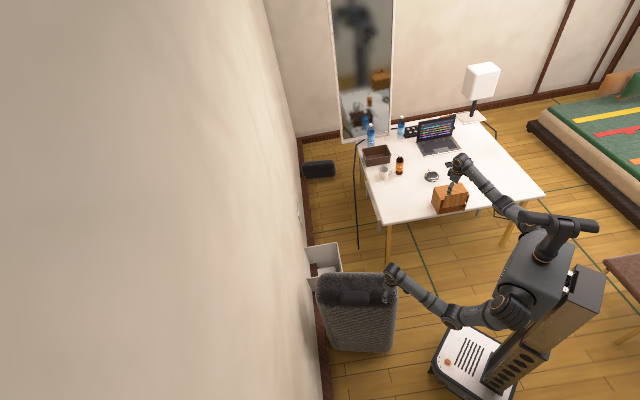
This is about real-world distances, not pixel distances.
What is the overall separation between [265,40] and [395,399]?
3.001 metres

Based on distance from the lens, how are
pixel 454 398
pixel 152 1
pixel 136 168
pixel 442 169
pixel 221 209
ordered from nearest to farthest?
1. pixel 136 168
2. pixel 152 1
3. pixel 221 209
4. pixel 454 398
5. pixel 442 169

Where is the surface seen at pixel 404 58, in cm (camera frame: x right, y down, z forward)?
(103.2, -172.9, 361.6)

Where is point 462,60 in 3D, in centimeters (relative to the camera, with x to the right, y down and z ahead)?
(179.0, -175.2, 371.6)

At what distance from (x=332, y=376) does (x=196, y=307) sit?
2002 mm

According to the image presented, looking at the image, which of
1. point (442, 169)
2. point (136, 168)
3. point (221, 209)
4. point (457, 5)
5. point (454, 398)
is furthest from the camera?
point (457, 5)

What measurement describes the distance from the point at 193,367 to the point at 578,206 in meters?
3.647

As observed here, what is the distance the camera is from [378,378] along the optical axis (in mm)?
2141

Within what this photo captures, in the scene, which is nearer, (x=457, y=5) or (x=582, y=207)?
(x=582, y=207)

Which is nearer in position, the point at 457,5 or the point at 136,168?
the point at 136,168

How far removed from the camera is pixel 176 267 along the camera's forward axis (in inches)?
20.08

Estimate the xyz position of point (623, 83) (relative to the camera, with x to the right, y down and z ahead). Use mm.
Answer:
(3198, -1227, 3118)

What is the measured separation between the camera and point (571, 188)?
3.056 meters

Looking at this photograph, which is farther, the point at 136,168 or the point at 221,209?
the point at 221,209

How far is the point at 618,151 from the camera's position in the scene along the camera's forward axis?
9.291 ft

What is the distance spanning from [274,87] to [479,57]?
9.032ft

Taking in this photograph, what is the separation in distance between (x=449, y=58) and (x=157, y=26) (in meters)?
3.901

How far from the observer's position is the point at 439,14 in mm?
3311

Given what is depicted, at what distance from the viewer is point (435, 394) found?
2030 mm

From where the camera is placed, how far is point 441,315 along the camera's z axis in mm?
1313

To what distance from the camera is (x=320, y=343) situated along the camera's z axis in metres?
2.275

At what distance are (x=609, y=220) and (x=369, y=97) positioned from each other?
2.509 meters

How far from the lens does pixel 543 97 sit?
4.146 metres
